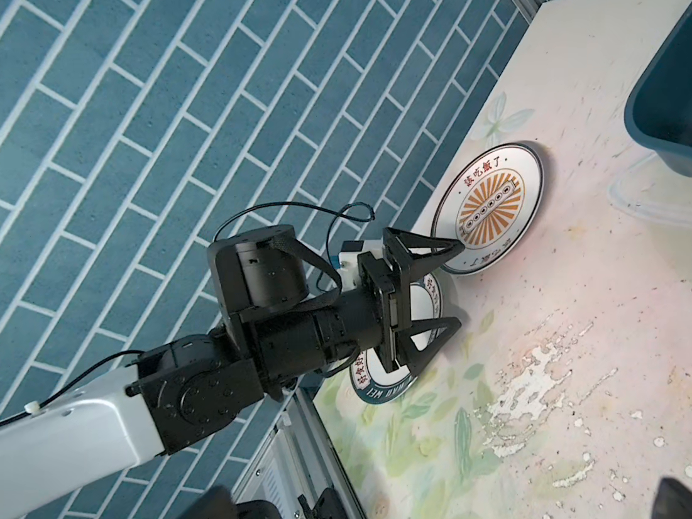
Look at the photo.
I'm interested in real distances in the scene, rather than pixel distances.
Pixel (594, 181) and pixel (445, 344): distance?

9.5 in

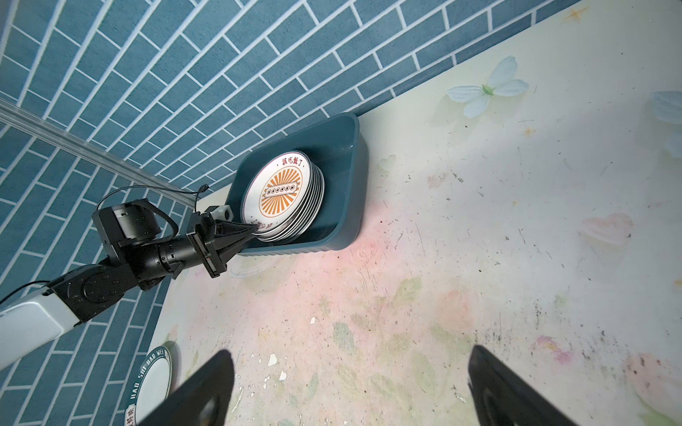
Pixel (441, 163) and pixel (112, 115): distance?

30.1 in

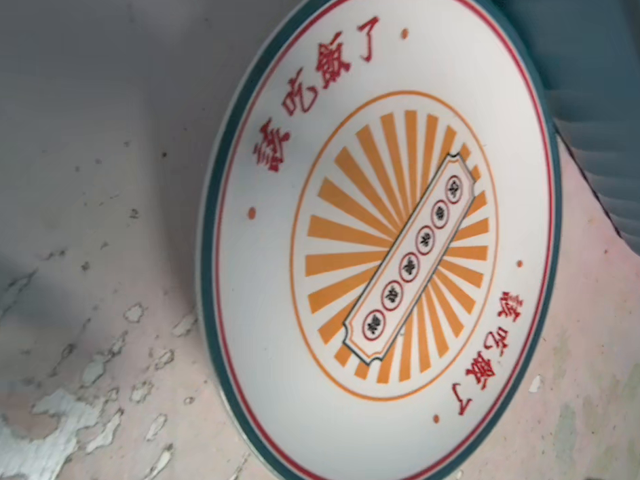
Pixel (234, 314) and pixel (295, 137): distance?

2.1 in

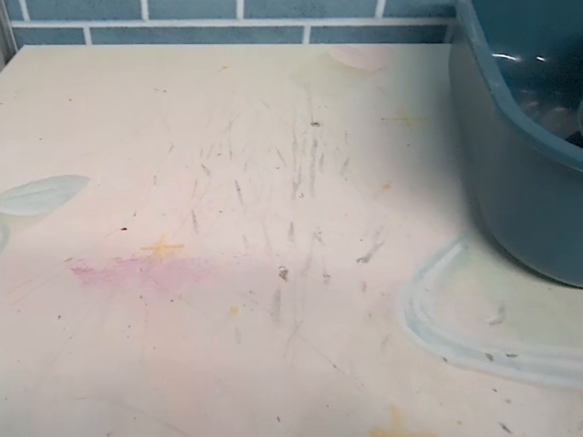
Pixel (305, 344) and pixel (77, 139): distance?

8.3 in

